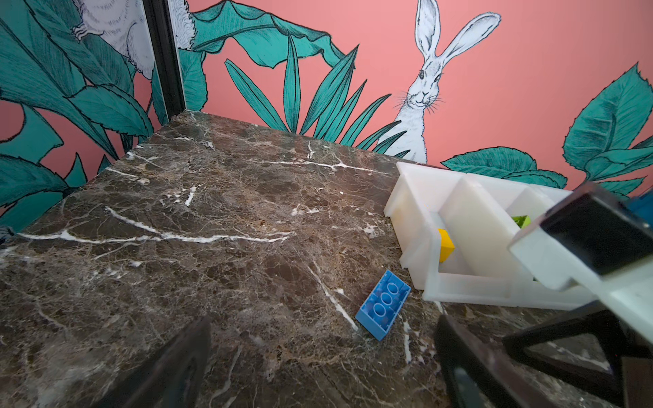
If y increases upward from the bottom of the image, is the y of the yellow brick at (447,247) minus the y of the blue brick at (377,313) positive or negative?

positive

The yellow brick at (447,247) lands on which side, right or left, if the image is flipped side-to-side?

left

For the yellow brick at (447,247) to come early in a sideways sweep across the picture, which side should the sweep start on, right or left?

right

